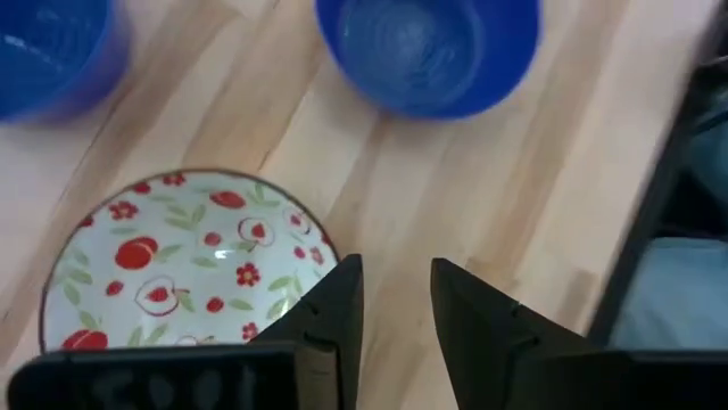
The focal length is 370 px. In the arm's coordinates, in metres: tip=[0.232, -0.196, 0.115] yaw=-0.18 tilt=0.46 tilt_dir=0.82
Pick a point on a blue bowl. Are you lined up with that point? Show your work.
Blue bowl: pixel (433, 56)
Spot straight below the gripper: (335, 247)
Error right in the picture ≈ 0.061 m
Error up in the picture ≈ 0.119 m
Picture right, in the arm's axes = (cos(yaw), sin(yaw)) = (cos(-0.18), sin(-0.18)) = (0.984, -0.179)
Picture up, in the arm's axes = (-sin(yaw), cos(yaw)) = (0.179, 0.984)
Move = error right * picture right + error up * picture up = 0.061 * (0.984, -0.179) + 0.119 * (0.179, 0.984) = (0.081, 0.106) m
New position = tip + move = (0.232, -0.196) + (0.081, 0.106) = (0.313, -0.090) m
Length of the move = sqrt(0.081^2 + 0.106^2) = 0.133 m
Lined up (within 0.02 m)? 0.133 >= 0.02, so no
